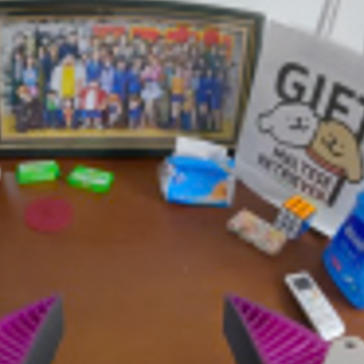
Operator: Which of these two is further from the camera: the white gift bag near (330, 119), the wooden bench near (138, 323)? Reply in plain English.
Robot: Of the white gift bag near (330, 119) and the wooden bench near (138, 323), the one farther from the camera is the white gift bag.
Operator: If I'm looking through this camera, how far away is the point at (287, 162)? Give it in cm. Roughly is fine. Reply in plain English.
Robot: The distance from the camera to the point at (287, 162) is 66cm.
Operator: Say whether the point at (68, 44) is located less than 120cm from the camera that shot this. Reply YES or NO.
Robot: YES.
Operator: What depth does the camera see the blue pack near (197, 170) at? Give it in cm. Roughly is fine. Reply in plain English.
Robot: Along the camera's viewing axis, the blue pack near (197, 170) is 65cm out.
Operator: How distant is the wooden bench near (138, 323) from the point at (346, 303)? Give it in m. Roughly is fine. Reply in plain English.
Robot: The wooden bench near (138, 323) lies at a distance from the point at (346, 303) of about 0.35m.
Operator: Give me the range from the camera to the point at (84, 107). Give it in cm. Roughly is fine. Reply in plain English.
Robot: The range from the camera to the point at (84, 107) is 70cm.
